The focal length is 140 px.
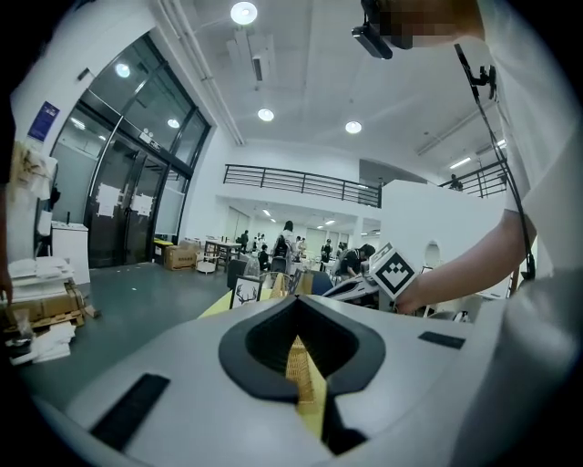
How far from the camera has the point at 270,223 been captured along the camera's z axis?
22.253 ft

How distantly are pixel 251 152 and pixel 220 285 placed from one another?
15.643 feet

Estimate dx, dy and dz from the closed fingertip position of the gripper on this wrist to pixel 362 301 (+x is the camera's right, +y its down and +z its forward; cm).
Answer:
(12.3, 7.9, 11.7)

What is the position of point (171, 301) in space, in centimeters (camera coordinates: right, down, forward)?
(-174.9, 102.4, 149.3)

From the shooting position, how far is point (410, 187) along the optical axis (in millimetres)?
3125

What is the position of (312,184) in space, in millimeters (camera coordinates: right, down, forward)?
(732, -1653, 4765)

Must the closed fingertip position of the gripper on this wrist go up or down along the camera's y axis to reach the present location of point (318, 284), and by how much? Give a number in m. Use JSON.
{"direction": "down", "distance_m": 0.591}

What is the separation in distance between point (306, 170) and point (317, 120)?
1.779 meters

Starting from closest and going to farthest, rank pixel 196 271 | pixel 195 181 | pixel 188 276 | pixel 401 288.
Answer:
pixel 401 288
pixel 188 276
pixel 196 271
pixel 195 181

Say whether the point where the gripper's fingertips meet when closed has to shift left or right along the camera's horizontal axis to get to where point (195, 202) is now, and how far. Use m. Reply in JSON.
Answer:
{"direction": "left", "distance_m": 2.812}

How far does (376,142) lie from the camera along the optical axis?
426.2 centimetres

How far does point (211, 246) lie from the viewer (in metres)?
3.645

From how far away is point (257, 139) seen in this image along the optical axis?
4.775 meters

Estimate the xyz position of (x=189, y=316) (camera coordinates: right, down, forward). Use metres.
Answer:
(-1.329, 1.106, 1.381)

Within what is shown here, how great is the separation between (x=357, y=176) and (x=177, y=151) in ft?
19.419

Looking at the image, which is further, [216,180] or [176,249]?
[216,180]

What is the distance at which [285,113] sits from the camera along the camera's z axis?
3785mm

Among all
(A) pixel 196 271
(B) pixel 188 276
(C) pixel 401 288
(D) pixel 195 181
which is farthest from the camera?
(D) pixel 195 181

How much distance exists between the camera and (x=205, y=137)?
3.468 meters

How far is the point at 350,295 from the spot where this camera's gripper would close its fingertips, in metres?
0.177

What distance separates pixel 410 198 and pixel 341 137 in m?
3.193

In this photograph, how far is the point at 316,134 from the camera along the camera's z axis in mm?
4402

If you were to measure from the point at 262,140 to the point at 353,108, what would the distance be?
346.0cm

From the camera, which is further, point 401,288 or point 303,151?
point 303,151

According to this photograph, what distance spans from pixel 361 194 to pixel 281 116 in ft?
13.037

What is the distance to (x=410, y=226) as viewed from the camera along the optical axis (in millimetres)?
3049

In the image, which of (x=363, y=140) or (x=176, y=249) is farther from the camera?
(x=363, y=140)
